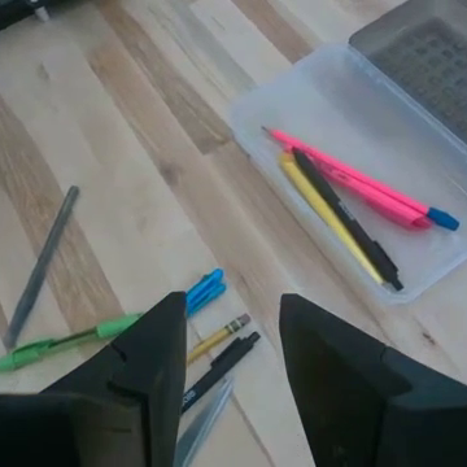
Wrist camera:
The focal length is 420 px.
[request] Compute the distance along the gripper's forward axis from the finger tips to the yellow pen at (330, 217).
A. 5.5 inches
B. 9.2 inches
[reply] B
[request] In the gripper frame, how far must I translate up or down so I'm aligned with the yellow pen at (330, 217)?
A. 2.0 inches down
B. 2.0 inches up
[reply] A
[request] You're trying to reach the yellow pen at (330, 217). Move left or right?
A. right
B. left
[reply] A
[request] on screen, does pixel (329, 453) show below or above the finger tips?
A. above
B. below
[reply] B
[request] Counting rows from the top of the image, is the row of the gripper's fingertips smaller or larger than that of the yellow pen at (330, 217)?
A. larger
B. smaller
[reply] A
